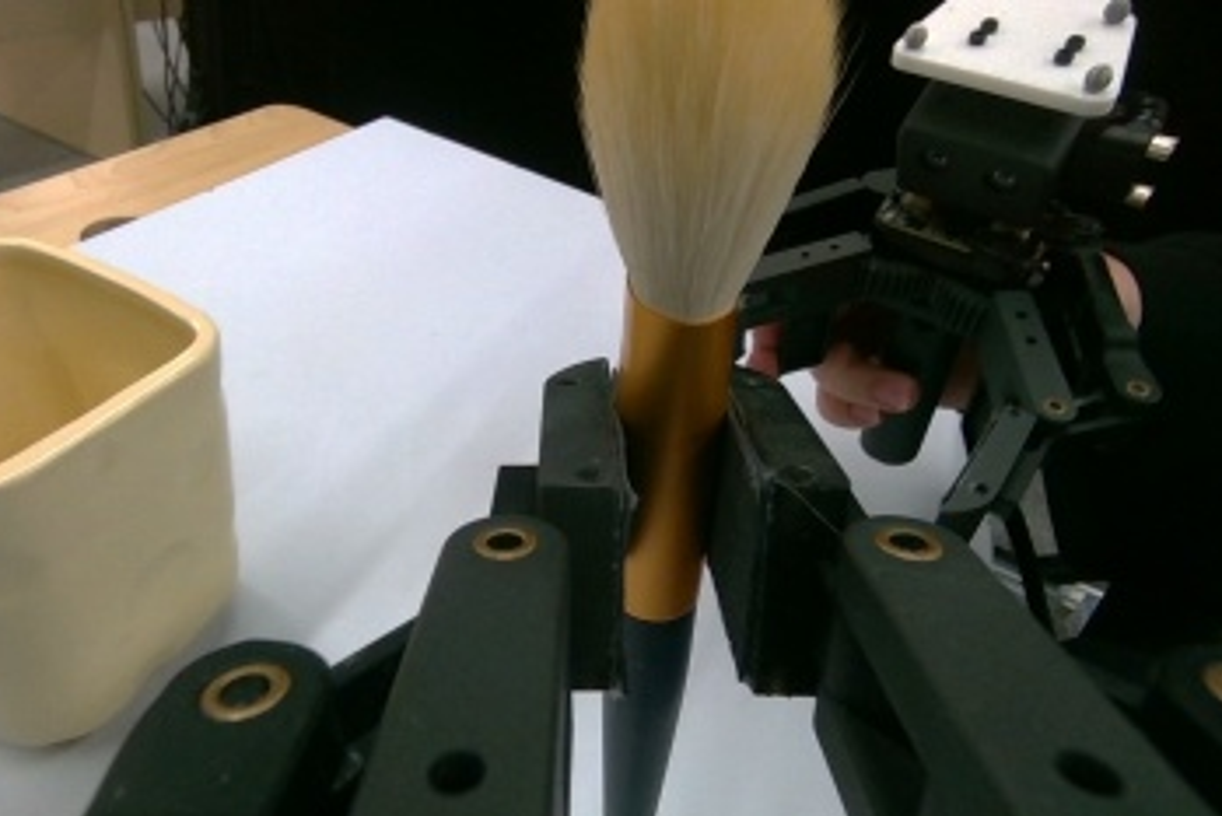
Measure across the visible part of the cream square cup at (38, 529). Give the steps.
Actual size ≈ 13.7 cm
Endpoints: (38, 246), (38, 744)
Apparent size = 744 - 246 = 498 px
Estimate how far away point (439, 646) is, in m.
0.061
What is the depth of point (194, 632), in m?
0.244
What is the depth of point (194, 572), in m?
0.229
